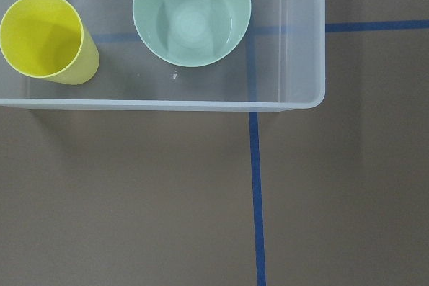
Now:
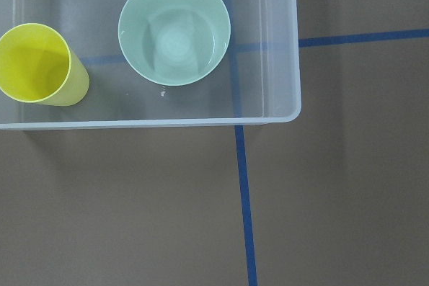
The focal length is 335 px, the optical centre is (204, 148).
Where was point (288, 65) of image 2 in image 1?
[311, 49]
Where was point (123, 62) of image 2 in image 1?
[135, 40]
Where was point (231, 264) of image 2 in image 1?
[240, 254]
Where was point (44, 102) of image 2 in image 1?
[52, 79]
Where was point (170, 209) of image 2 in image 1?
[179, 196]
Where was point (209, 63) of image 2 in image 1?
[225, 45]
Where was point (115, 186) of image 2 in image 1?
[122, 169]
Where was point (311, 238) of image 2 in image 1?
[322, 231]
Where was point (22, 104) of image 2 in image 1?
[29, 79]
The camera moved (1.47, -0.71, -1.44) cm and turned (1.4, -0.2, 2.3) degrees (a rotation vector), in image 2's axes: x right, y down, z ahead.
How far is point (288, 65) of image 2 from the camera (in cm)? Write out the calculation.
In image 1: (311, 49)
Lens distortion: small
With the camera's turn undone = (311, 49) rotated by (-1.4, 0.2, -2.3) degrees = (308, 54)
Disparity in x = 308 − 288 = 20 px
Pixels from centre = 308 − 204 = 104 px
Depth = (focal length × move right − pixels from centre × move ahead) ÷ disparity = (335 × 1.47 − 104 × (-1.44)) ÷ 20 = (492.45 − (-149.76)) ÷ 20 = 642.21 ÷ 20 = 32.1 cm
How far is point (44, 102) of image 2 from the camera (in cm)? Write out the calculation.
In image 1: (52, 79)
Lens distortion: small
With the camera's turn undone = (52, 79) rotated by (-1.4, 0.2, -2.3) degrees = (52, 94)
Disparity in x = 52 − 44 = 8 px, too small to triangulate
Depth ≈ 32.9 cm
